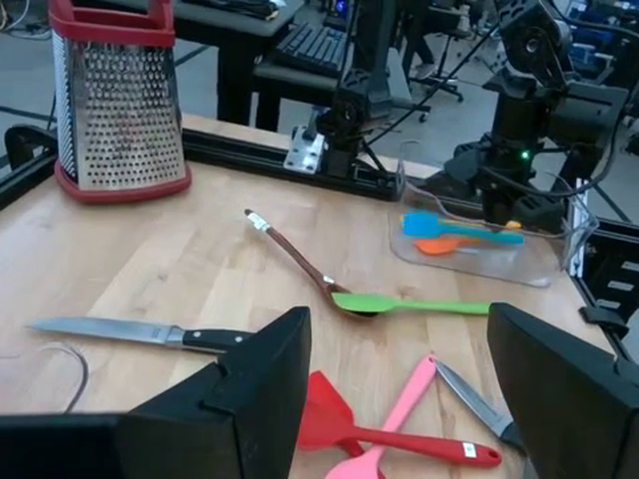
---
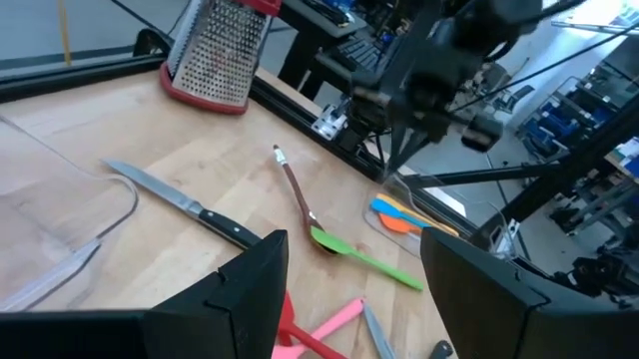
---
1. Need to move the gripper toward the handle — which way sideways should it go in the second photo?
Left.
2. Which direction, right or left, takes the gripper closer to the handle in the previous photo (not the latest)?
Right.
